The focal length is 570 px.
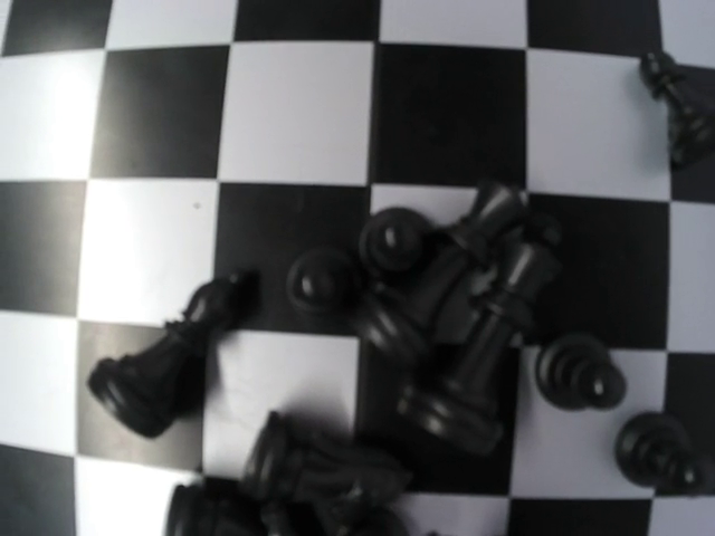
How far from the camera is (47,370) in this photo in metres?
0.121

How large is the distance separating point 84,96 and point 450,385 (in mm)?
104

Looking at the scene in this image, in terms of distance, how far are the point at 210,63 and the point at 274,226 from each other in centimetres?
4.0

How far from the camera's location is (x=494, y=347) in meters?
0.100

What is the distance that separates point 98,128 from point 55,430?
70mm

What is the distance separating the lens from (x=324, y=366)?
115 mm

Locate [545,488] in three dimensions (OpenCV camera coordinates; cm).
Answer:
(4.0, 4.6, 11.1)

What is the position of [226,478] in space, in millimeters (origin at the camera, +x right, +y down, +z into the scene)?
(-27, 45, 116)

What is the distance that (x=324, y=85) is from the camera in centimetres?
11.9

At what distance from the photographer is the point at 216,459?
0.116m

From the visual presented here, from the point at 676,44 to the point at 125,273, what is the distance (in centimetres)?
13.3

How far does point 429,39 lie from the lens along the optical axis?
4.62 inches

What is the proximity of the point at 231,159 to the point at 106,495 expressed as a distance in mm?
81

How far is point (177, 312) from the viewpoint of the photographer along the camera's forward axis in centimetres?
11.9

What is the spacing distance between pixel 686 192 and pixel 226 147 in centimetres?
9.9

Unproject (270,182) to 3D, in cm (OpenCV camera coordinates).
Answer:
(-1.7, -1.8, 11.8)

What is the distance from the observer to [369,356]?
0.115m

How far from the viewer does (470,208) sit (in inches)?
4.51
